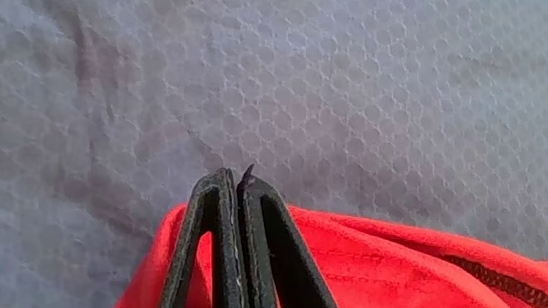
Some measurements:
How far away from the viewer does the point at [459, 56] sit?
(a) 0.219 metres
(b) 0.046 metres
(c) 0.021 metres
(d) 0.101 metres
a
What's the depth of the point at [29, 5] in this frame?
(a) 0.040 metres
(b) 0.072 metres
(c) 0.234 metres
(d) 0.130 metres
d
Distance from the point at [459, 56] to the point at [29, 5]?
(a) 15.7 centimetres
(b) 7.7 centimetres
a
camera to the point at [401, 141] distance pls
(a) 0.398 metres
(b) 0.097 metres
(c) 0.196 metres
c
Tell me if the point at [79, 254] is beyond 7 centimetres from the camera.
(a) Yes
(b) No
a
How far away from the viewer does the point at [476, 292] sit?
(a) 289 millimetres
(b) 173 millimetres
b
